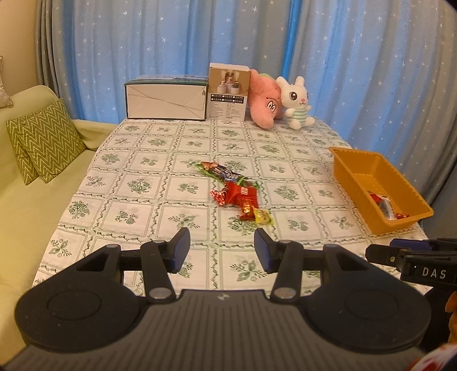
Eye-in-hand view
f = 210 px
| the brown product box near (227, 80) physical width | 13.0 centimeters |
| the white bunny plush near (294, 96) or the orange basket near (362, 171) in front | the orange basket |
